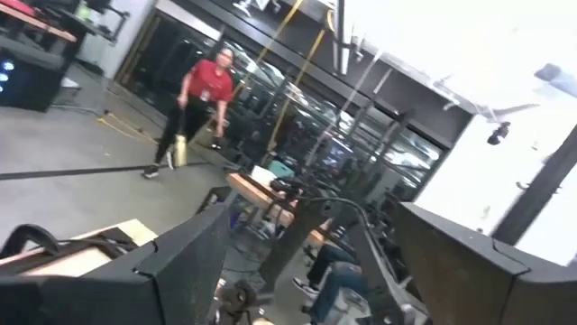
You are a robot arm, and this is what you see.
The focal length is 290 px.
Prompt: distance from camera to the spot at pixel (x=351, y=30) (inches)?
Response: I'd say 105.7 inches.

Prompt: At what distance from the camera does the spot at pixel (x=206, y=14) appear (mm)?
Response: It's roughly 4896 millimeters from the lens.

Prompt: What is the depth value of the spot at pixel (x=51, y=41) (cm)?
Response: It's roughly 309.5 centimeters from the lens.

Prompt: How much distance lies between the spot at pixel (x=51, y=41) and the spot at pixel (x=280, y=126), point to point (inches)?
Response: About 116.1 inches.

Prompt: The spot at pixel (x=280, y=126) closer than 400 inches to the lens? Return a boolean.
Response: true

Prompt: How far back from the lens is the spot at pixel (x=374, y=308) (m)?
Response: Roughly 0.488 meters from the viewpoint.

